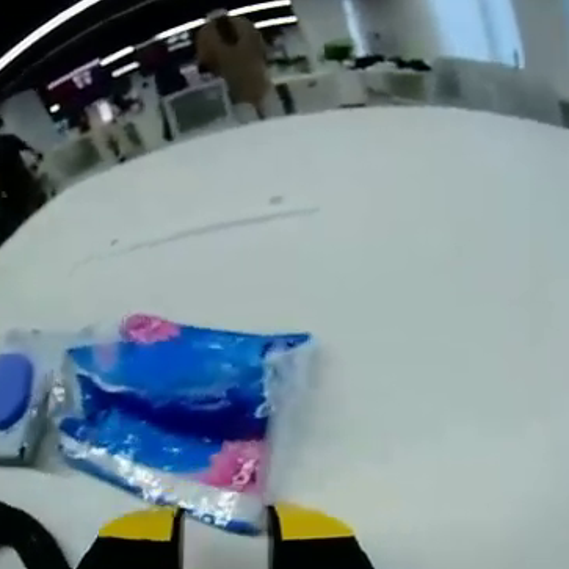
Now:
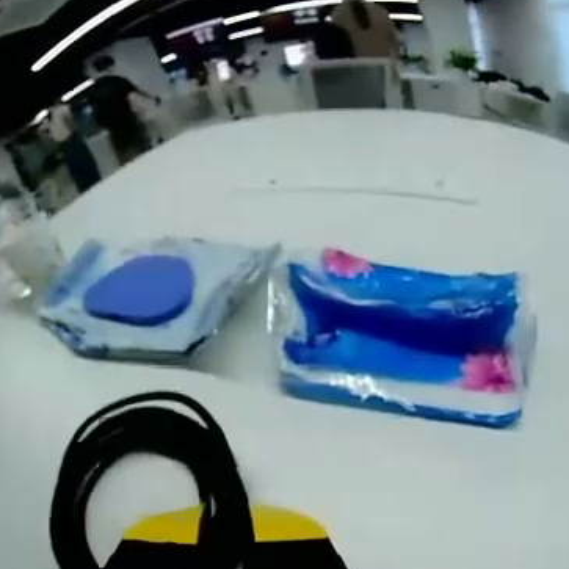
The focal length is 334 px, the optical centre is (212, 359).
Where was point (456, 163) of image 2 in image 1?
[304, 167]
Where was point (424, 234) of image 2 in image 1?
[243, 269]
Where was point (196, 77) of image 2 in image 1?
[78, 125]
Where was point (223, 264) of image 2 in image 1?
[53, 354]
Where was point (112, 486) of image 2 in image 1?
out of view
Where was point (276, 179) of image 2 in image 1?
[118, 239]
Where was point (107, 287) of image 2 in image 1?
out of view
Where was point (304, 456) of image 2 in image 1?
hidden
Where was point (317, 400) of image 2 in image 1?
[117, 485]
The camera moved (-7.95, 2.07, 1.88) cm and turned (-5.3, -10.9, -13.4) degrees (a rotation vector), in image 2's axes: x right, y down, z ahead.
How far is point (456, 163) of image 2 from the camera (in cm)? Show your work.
Match in image 1: (304, 167)
Lens distortion: too large to triangulate
Depth ~ 28.5 cm
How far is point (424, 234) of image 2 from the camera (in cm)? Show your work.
Match in image 1: (243, 269)
Lens distortion: too large to triangulate
Depth ~ 20.9 cm
